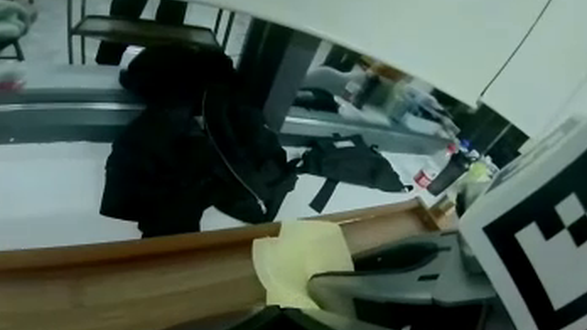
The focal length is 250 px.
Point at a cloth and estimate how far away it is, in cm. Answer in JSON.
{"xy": [301, 260], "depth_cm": 18.3}
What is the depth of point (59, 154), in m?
0.47
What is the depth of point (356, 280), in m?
0.15
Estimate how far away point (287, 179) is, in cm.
62.6
